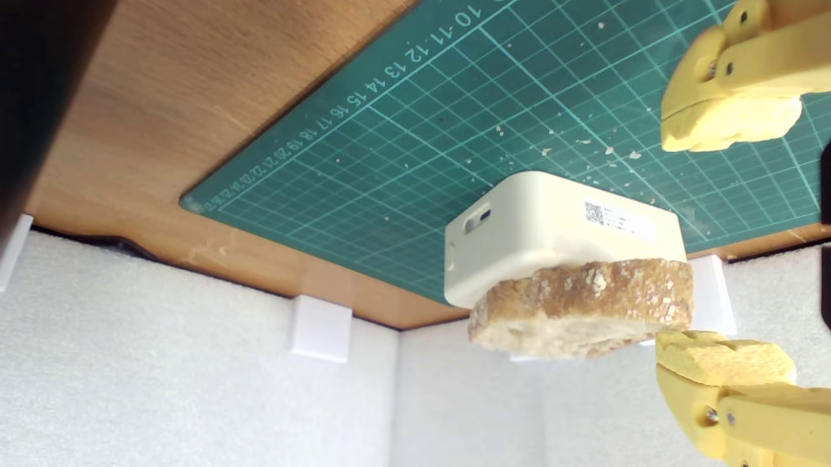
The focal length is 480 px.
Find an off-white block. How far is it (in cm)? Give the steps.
Pixel: (321, 325)
Opposite edges: (318, 357), (323, 300)
Span in pixels = √((323 - 318)² + (357 - 300)²) = 57 px
Real span ≈ 7.1 cm
Depth = focal length × real span / span in pixels = 480 × 7.1 / 57 = 59.8 cm
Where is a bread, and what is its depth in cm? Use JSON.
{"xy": [569, 313], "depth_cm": 27.4}
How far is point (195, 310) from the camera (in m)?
0.510
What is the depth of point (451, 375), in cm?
61.1
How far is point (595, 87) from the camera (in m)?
0.248
